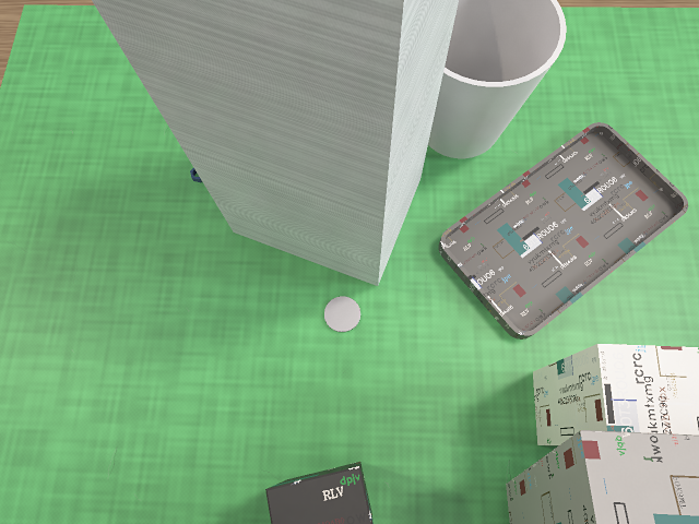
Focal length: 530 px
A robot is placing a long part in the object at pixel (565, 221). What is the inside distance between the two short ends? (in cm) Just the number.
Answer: 14
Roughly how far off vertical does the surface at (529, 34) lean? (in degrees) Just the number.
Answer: 8
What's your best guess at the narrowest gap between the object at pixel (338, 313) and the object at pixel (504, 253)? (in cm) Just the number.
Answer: 6
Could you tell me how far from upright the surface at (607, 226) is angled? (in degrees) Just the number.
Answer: 90
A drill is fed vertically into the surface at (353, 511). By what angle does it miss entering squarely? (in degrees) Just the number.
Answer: 0
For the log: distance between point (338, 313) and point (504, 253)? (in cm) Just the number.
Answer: 11
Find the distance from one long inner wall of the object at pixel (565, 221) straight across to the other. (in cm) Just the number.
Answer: 8
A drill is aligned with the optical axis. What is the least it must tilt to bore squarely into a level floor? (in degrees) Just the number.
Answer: 19
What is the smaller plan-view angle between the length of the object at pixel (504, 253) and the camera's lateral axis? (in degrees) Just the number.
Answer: 37
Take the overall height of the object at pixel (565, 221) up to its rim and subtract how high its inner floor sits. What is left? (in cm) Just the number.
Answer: 1
